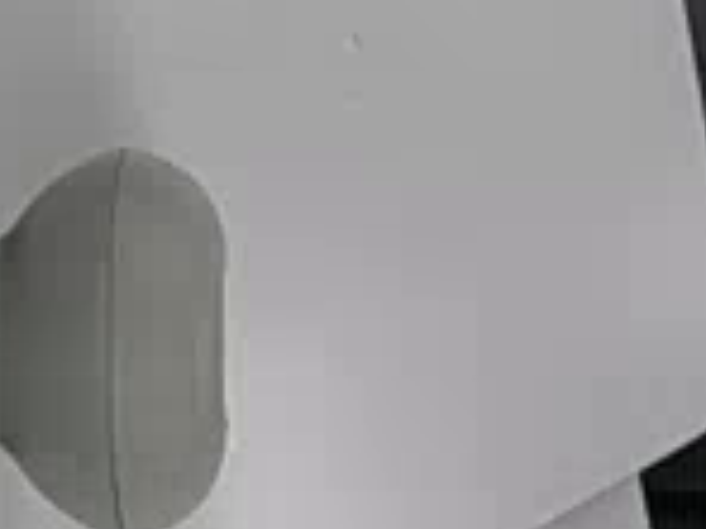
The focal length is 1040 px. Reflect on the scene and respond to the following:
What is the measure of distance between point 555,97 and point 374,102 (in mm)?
100

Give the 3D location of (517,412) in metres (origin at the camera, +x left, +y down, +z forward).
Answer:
(-0.059, 0.054, 0.379)

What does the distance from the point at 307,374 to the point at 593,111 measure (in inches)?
7.38

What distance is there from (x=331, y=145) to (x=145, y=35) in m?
0.07

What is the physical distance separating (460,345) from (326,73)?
0.10 meters

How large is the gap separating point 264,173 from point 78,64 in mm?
65

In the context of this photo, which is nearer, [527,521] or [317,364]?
[317,364]

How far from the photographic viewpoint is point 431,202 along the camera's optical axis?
1.178 feet

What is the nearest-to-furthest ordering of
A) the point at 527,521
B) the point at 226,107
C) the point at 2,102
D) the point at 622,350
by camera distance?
the point at 2,102 → the point at 226,107 → the point at 527,521 → the point at 622,350

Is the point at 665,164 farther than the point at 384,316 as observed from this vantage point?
Yes

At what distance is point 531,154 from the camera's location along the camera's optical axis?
40.0 centimetres

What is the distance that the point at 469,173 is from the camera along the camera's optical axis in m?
0.37

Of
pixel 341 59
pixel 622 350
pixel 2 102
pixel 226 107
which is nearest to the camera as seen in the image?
pixel 2 102

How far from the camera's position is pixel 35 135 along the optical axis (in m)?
0.26

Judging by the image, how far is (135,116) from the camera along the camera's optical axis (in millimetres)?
281

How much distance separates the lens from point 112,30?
0.28m

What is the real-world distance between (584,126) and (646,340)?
0.09 m

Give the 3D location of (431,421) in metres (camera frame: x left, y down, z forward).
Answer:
(-0.026, 0.053, 0.348)

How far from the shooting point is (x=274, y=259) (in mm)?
309

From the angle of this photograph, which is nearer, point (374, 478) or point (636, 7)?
point (374, 478)

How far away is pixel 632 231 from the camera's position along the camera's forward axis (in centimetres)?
44.1

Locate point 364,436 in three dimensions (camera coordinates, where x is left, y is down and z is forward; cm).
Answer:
(-0.3, 5.5, 32.7)

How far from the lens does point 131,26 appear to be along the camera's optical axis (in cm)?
28.3
